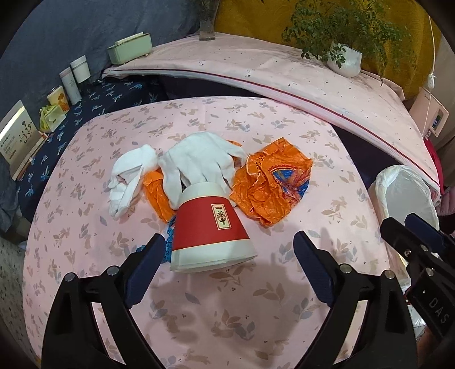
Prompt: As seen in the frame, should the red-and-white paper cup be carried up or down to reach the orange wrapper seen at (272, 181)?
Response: up

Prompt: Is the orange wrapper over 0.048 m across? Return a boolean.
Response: True

